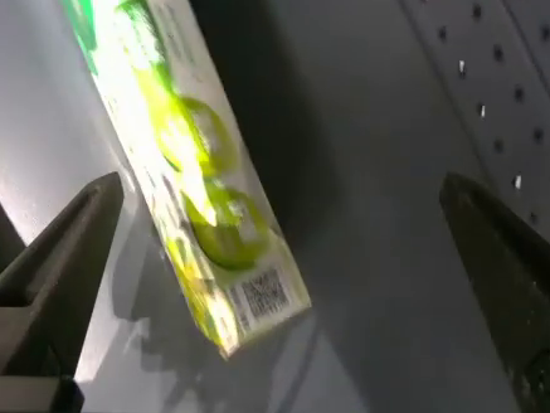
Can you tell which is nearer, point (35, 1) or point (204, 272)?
point (204, 272)

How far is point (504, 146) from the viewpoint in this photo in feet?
0.818

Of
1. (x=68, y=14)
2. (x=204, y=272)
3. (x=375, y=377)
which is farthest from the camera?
(x=375, y=377)

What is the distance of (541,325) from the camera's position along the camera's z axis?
8.4cm

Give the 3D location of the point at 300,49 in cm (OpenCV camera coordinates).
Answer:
(1.3, -8.4, 22.3)

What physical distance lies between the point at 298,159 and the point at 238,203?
80mm

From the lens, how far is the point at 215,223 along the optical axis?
0.137m

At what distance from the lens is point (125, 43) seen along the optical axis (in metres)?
0.133

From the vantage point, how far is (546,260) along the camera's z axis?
91mm

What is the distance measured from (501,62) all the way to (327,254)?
14.1 cm

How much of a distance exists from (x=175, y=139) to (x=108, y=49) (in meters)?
0.039

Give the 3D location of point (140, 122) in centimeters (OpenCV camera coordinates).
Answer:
(-4.7, -2.9, 14.1)

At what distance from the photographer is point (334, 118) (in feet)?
0.736

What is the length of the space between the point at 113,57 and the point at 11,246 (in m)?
0.087

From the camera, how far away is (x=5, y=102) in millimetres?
164

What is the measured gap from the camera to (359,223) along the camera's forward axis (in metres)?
0.222

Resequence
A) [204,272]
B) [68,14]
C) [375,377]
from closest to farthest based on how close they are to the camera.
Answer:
1. [204,272]
2. [68,14]
3. [375,377]

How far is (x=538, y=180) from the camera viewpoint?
0.246 metres

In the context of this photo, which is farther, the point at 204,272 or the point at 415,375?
the point at 415,375

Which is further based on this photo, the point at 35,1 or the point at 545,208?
the point at 545,208

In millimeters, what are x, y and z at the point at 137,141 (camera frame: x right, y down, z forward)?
(-52, -24, 152)

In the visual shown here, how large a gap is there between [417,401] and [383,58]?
0.617 ft

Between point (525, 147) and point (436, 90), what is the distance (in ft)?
0.192
